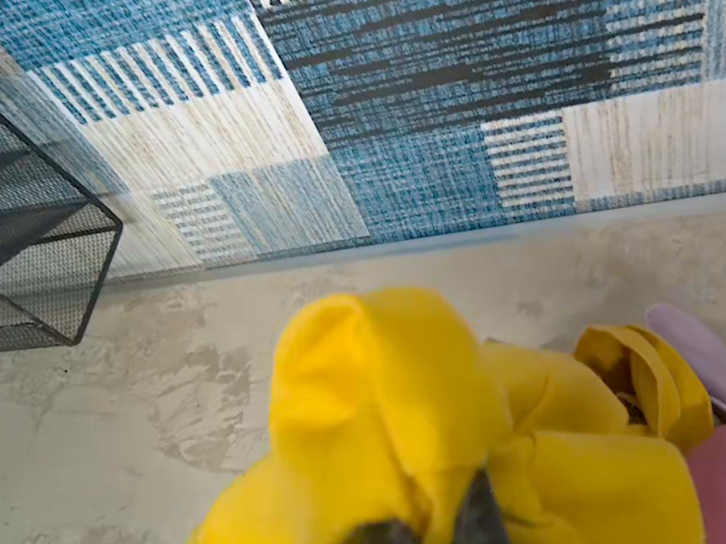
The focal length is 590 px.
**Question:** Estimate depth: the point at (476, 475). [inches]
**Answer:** Roughly 3.5 in.

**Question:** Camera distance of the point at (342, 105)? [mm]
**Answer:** The point at (342, 105) sits about 495 mm away.

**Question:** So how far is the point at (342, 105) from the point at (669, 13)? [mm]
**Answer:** Straight line: 265 mm.

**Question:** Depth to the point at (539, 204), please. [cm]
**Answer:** Close to 55.6 cm.

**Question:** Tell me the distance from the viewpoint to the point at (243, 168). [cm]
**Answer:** Estimated at 57.2 cm.

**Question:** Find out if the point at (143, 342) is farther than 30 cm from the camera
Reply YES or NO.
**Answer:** YES

